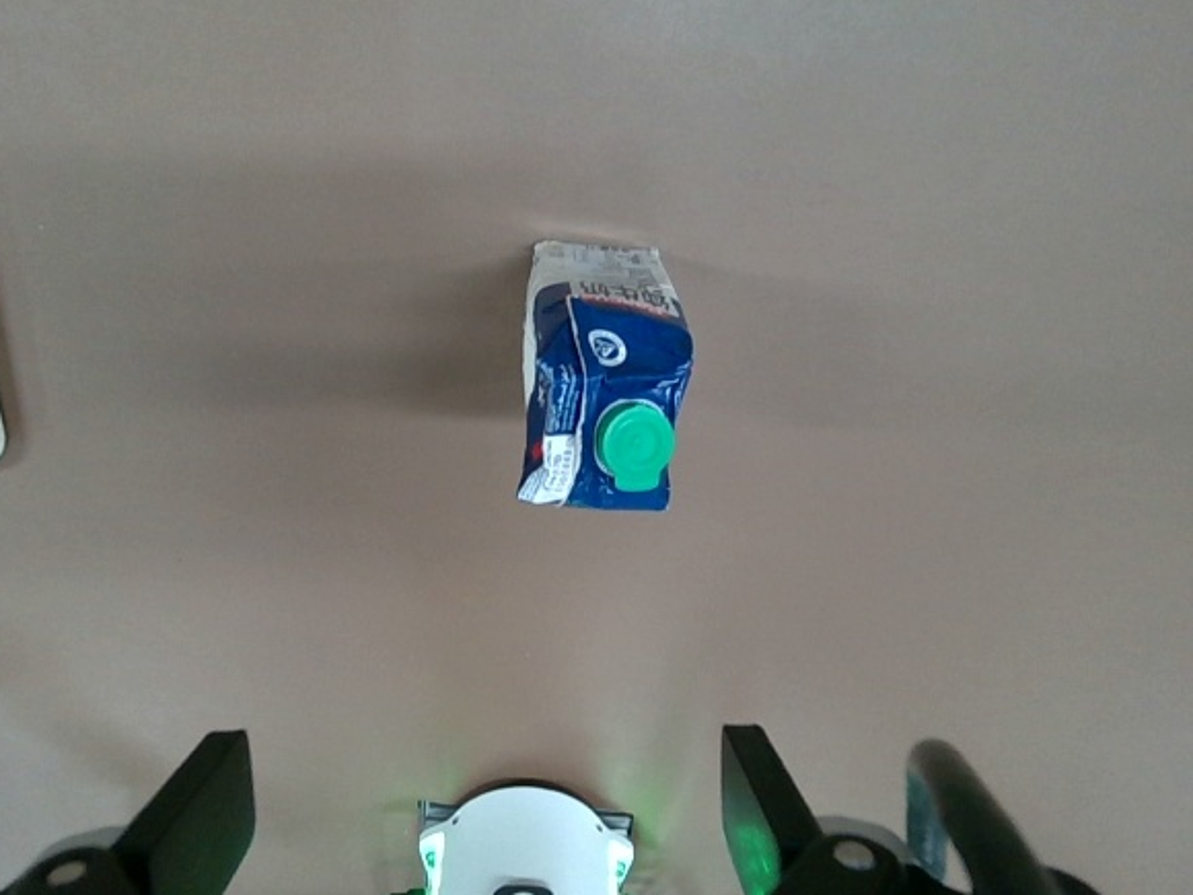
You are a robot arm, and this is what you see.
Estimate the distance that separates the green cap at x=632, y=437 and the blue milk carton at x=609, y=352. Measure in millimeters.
They're about 36 millimeters apart.
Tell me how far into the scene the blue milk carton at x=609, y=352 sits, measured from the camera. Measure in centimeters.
32.9 centimeters or so.
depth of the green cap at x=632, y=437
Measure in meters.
About 0.324 meters.
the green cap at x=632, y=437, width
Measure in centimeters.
Roughly 3.2 centimeters.
